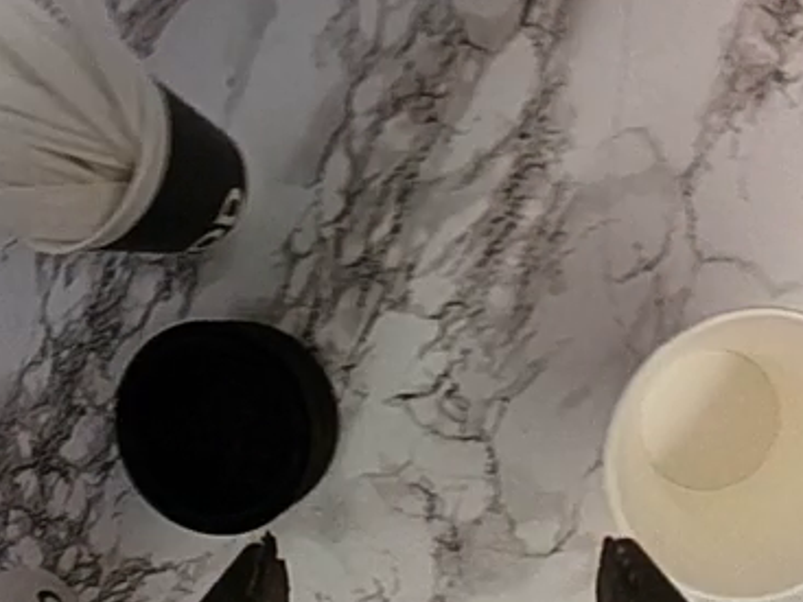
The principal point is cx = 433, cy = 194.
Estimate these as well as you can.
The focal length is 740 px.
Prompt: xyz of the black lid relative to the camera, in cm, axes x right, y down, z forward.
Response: (-8.9, 9.2, 30.2)

